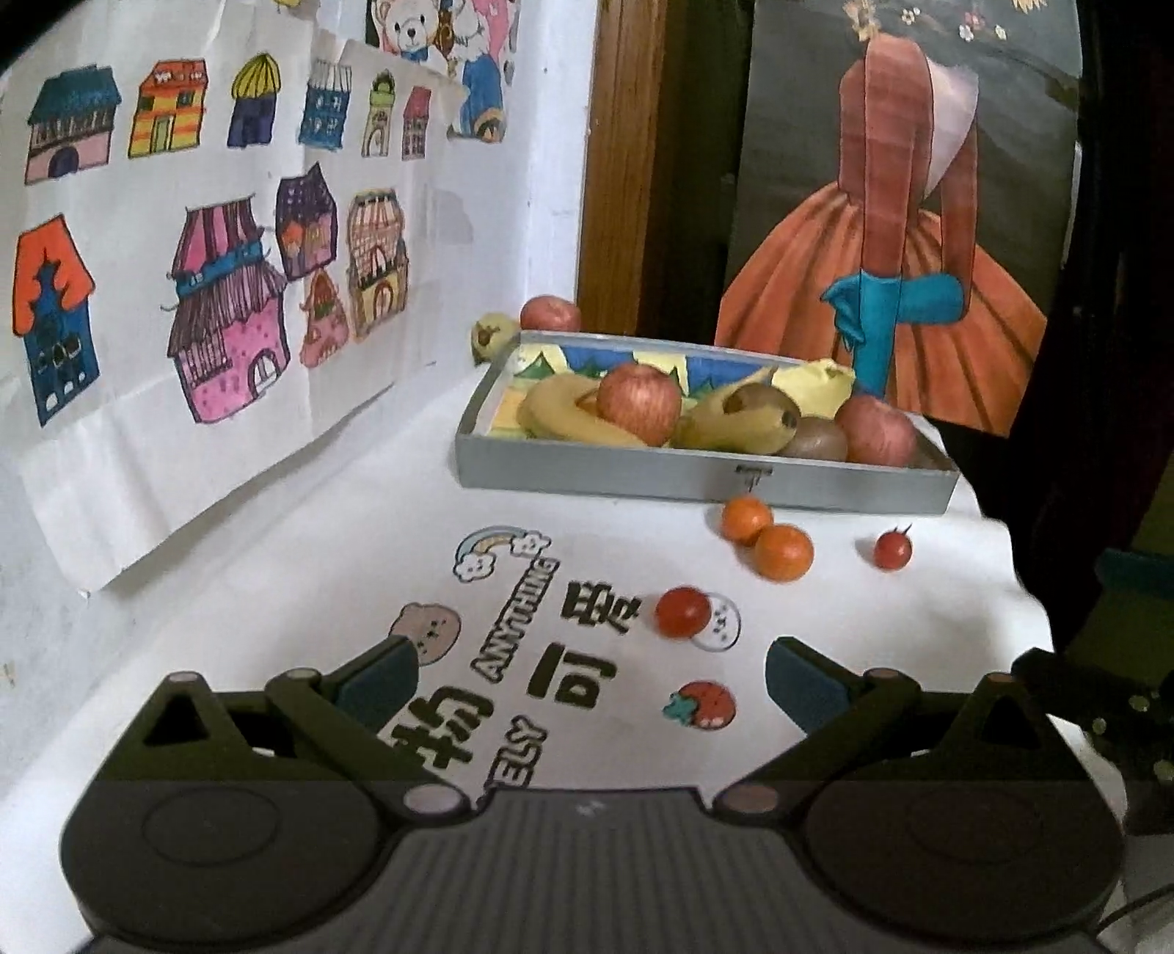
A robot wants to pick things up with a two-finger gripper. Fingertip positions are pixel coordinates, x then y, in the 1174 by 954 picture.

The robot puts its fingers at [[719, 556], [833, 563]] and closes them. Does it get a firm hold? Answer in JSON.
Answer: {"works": true}

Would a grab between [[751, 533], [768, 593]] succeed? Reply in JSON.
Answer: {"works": false, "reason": "blocked"}

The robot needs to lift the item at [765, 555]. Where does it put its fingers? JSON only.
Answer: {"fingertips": [[740, 572], [815, 554]]}

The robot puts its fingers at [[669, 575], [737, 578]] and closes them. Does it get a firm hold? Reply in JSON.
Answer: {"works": false, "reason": "misses"}

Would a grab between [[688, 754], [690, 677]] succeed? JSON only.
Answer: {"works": false, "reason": "misses"}

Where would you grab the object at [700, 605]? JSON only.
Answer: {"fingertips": [[636, 613], [721, 627]]}

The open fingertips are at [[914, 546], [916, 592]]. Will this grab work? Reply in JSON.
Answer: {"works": false, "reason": "slips"}

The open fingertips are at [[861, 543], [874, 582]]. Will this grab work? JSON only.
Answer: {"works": false, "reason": "slips"}

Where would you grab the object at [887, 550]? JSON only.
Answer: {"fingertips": [[876, 531], [904, 594]]}

